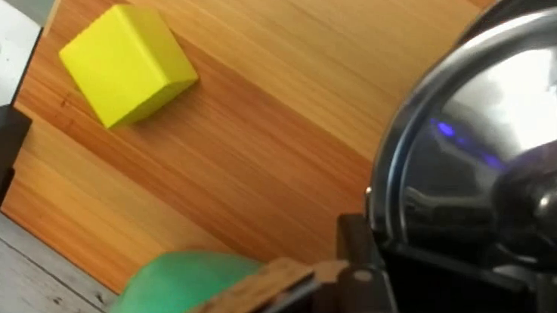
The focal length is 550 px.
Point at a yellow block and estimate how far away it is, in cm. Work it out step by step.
Location: (126, 63)
Edge pixels: (82, 92), (172, 34)
Span in the image = √((172 - 82)² + (92 - 34)²) = 107 px
Physical span ≈ 3.8 cm
Depth = focal length × physical span / span in the image = 550 × 3.8 / 107 = 19.5 cm
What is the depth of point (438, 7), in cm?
18.3
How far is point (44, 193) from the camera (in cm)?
23.9
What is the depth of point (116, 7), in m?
0.178
